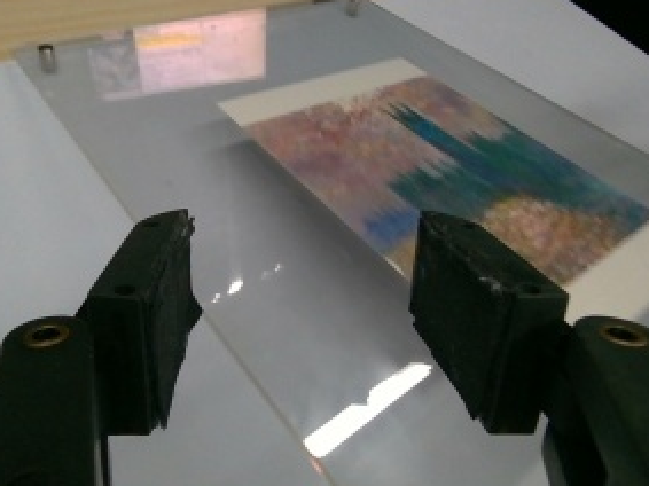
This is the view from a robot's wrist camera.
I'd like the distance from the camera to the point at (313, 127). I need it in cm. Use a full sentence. From the lens, the point at (313, 127) is about 28.7 centimeters away.
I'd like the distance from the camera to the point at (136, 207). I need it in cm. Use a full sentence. From the lens, the point at (136, 207) is about 21.7 centimeters away.
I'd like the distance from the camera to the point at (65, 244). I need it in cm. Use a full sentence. From the lens, the point at (65, 244) is about 19.4 centimeters away.
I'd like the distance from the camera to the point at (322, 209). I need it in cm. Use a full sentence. From the lens, the point at (322, 209) is about 25.2 centimeters away.
